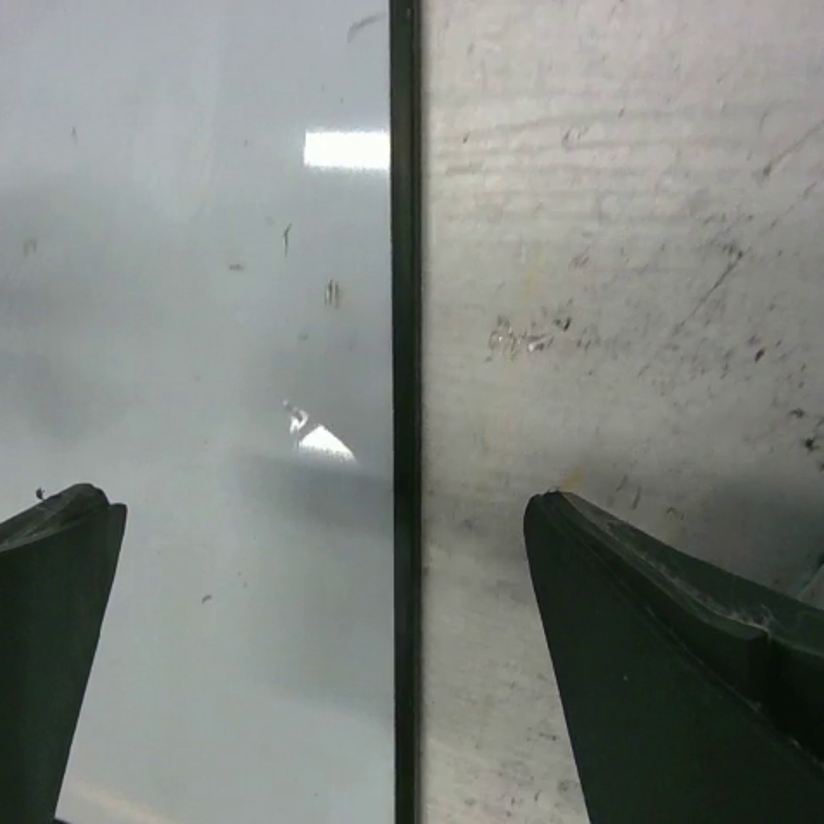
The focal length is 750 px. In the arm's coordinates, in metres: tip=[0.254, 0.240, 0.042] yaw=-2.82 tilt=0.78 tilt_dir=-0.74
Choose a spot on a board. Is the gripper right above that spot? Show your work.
Board: at (126, 254)
Spot straight below the gripper: (386, 455)
Error right in the picture ≈ -0.076 m
Error up in the picture ≈ 0.047 m
Picture right, in the arm's axes = (cos(yaw), sin(yaw)) = (cos(-2.82), sin(-2.82)) = (-0.949, -0.316)
Picture up, in the arm's axes = (-sin(yaw), cos(yaw)) = (0.316, -0.949)
Move = error right · picture right + error up · picture up = -0.076 · (-0.949, -0.316) + 0.047 · (0.316, -0.949) = (0.087, -0.021) m
Goal = tip + move = (0.254, 0.240) + (0.087, -0.021) = (0.341, 0.219) m
Distance to move = √(0.087² + (-0.021)²) = 0.089 m
Lined up (within 0.02 m)? 0.089 ≥ 0.02, so no
